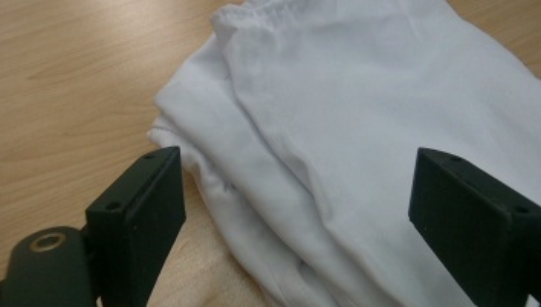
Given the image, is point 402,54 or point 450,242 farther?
point 402,54

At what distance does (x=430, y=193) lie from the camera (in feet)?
0.289

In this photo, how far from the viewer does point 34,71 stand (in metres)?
0.200

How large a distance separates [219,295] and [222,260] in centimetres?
1.4

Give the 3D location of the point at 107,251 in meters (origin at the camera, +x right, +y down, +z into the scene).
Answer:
(-0.033, 0.020, 0.066)

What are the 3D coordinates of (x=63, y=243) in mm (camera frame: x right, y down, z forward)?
(-40, 17, 63)

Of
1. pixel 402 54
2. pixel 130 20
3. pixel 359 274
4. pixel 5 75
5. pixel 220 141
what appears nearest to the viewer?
pixel 359 274

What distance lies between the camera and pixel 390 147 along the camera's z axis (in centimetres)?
14.4

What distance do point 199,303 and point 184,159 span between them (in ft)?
0.187

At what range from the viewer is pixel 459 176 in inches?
3.09

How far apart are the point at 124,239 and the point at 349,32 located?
5.86 inches

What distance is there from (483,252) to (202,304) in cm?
10.1

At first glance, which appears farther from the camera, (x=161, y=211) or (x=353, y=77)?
(x=353, y=77)

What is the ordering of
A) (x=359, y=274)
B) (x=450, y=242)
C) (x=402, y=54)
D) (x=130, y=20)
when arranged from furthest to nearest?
(x=130, y=20) → (x=402, y=54) → (x=359, y=274) → (x=450, y=242)

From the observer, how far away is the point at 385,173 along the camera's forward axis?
0.133 metres

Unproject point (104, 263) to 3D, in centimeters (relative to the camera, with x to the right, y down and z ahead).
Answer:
(-3.4, 2.2, 6.7)

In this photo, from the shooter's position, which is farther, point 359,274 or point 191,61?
point 191,61

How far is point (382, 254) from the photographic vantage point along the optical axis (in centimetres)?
10.2

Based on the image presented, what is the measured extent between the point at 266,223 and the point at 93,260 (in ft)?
0.237

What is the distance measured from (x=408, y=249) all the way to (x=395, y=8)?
0.138 meters

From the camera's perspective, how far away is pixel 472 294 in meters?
0.074

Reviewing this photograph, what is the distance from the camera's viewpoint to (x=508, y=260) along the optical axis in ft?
0.215

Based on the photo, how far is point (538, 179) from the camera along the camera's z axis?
5.42 inches
